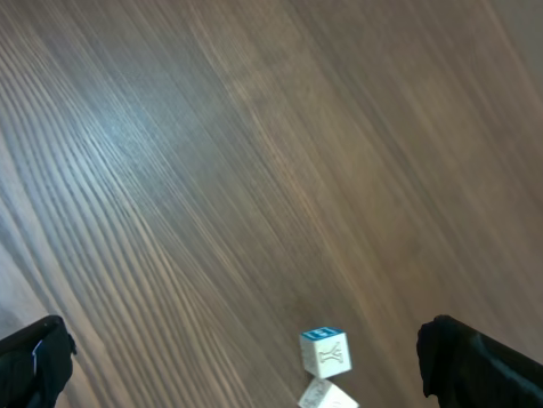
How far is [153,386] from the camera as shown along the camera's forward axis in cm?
27.5

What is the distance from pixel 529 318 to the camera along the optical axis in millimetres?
429

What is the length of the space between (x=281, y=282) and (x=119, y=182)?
0.159m

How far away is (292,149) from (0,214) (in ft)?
0.789

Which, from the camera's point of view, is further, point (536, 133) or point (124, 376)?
point (536, 133)

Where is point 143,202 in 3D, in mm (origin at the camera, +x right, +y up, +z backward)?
(-103, 1, -290)

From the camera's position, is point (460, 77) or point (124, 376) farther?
point (460, 77)

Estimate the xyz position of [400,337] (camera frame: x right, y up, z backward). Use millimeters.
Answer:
(124, -128, -361)

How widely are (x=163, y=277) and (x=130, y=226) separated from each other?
0.047m

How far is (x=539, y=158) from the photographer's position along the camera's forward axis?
47.3 centimetres

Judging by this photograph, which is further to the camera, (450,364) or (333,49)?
(333,49)

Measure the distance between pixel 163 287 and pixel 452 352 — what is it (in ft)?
0.782

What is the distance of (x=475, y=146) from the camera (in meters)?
0.435

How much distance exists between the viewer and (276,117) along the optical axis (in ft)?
1.132

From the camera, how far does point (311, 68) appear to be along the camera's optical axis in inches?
14.48

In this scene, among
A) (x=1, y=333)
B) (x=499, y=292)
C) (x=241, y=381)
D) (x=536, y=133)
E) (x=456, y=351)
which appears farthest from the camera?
(x=536, y=133)

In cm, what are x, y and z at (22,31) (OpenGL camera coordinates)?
(-19.3, 13.4, -27.4)

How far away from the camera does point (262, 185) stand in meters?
0.330

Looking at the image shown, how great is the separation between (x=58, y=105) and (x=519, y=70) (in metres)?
0.531

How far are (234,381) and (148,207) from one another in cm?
15.6

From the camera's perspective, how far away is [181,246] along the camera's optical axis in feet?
0.974

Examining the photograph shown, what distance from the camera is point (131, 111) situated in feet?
0.972

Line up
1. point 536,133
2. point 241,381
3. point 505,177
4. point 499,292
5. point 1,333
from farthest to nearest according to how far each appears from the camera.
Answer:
point 536,133
point 505,177
point 499,292
point 241,381
point 1,333
